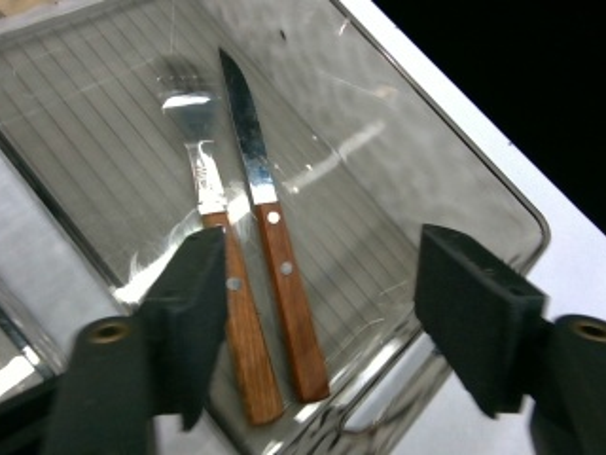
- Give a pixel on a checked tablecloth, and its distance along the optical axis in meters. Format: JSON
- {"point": null, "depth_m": null}
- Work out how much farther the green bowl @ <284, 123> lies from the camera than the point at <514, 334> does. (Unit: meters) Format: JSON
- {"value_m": null}
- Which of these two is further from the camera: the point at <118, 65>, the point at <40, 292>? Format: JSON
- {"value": "point at <118, 65>"}
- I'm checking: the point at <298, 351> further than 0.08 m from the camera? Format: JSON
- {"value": true}
